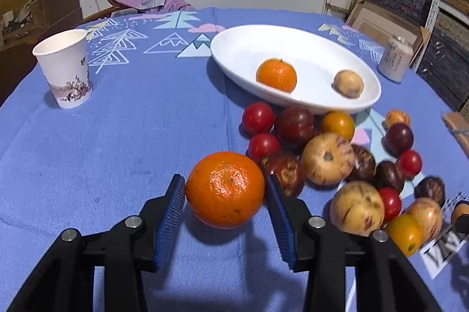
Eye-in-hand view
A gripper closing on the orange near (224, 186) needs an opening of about 43mm.
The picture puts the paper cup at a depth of 182mm.
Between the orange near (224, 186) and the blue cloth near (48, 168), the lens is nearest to the orange.
